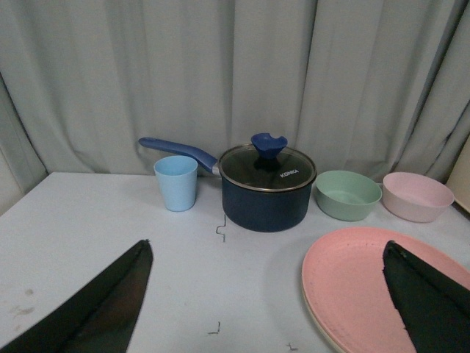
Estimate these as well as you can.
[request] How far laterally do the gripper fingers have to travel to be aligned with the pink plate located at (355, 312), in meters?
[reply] In the left-right direction, the pink plate located at (355, 312) is displaced from the claw by 0.14 meters right.
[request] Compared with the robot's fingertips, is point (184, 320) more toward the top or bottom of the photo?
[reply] Point (184, 320) is nearer the bottom of the photo than the robot's fingertips.
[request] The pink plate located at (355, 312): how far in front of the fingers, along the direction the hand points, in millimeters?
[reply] To be level with the pink plate located at (355, 312), the gripper must still advance 151 millimeters.
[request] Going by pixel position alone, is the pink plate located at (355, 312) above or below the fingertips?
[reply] The pink plate located at (355, 312) appears below the fingertips in the shot.
